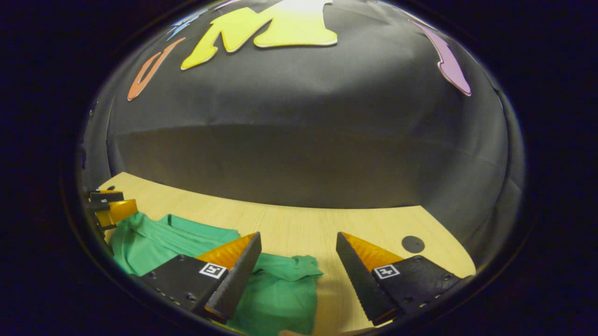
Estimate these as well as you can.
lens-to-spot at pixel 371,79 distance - 6.4 inches.
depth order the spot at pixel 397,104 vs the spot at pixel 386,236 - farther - The spot at pixel 386,236.
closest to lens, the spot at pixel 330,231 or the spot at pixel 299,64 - The spot at pixel 299,64.
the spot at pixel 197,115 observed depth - 7.9 inches.
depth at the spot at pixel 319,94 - 7.2 inches.
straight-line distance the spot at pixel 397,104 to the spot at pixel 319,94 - 5.0 inches.
